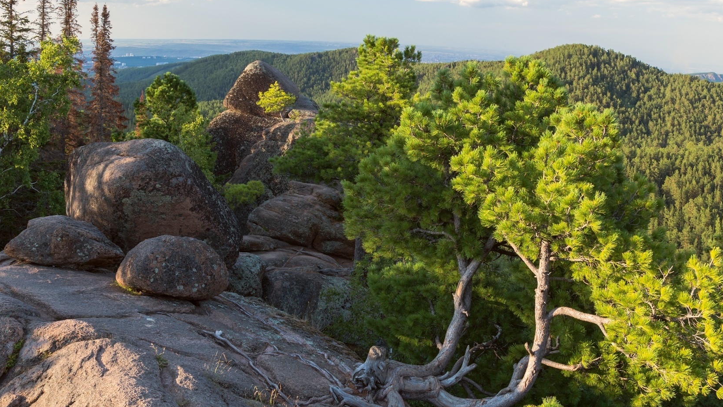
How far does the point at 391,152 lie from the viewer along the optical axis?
11164 mm

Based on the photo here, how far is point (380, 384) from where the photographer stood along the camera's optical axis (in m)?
9.57

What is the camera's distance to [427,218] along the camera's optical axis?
1030cm

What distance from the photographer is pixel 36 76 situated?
20.8 meters

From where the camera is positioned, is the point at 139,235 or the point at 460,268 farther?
the point at 139,235

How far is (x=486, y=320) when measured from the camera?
39.6 ft

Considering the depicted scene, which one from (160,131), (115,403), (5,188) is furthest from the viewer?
(160,131)

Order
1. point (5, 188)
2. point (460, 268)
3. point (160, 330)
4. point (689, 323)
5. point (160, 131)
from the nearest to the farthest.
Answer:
1. point (689, 323)
2. point (160, 330)
3. point (460, 268)
4. point (5, 188)
5. point (160, 131)

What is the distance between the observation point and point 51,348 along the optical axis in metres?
7.50

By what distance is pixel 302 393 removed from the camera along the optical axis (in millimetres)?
8362

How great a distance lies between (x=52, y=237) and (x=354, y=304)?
887 cm

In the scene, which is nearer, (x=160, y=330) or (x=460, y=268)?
(x=160, y=330)

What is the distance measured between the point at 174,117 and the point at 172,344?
974 inches

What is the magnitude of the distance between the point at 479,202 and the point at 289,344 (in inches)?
201

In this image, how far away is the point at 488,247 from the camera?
10.6 meters

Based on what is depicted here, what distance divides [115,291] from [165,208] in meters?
3.08

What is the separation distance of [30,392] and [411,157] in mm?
7523

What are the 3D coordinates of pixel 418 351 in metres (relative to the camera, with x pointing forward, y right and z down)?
(12.38, 1.45, 3.76)

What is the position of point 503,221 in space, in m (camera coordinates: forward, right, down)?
(8.31, 2.41, 0.31)

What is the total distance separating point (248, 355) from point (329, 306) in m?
8.33

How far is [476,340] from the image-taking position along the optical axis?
39.3 ft

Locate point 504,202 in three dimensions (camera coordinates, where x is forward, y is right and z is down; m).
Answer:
(8.42, 2.45, -0.02)

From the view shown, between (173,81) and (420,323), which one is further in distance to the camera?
(173,81)
